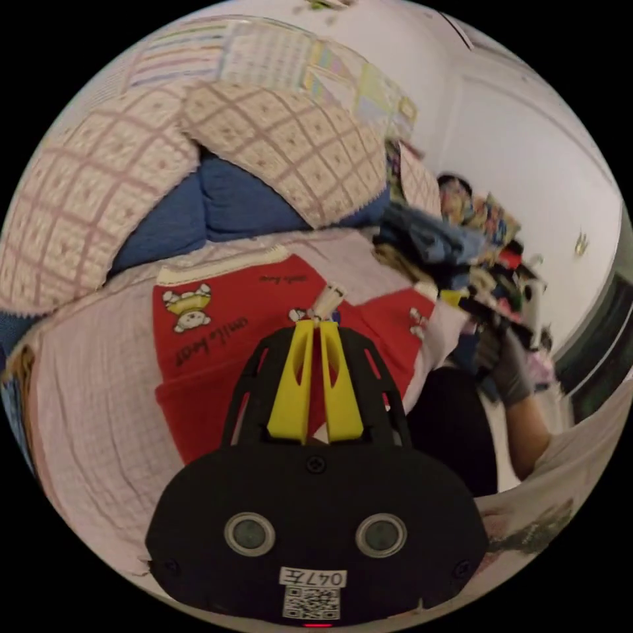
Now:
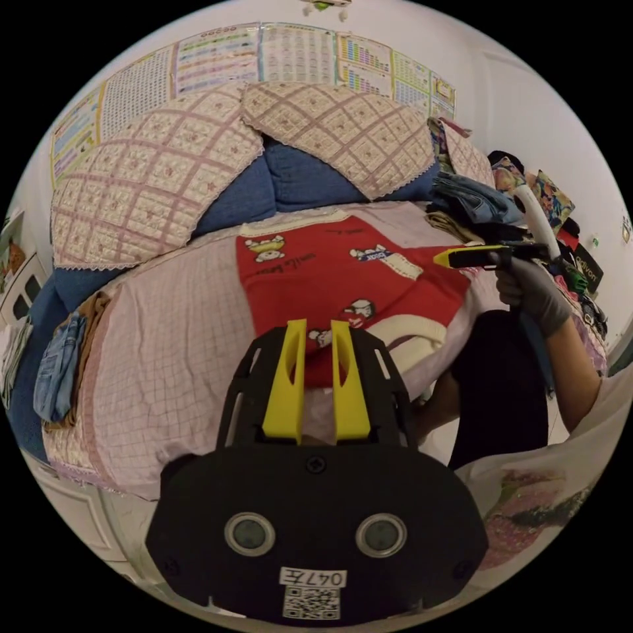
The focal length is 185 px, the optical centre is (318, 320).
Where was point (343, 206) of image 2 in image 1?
[284, 236]
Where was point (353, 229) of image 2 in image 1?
[293, 276]
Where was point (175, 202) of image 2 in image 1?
[90, 234]
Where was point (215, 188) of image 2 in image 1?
[133, 216]
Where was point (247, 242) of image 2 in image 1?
[166, 296]
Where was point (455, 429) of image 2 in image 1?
hidden
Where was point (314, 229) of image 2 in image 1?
[247, 275]
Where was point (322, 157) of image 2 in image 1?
[265, 178]
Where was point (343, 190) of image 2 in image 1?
[285, 218]
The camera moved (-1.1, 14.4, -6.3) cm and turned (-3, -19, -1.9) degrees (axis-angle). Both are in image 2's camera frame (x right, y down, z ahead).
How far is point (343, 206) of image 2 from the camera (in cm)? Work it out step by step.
In image 1: (284, 236)
Lens distortion: too large to triangulate
Estimated depth ≈ 75.2 cm
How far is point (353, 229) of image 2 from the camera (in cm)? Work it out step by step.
In image 1: (293, 276)
Lens distortion: too large to triangulate
Estimated depth ≈ 54.9 cm
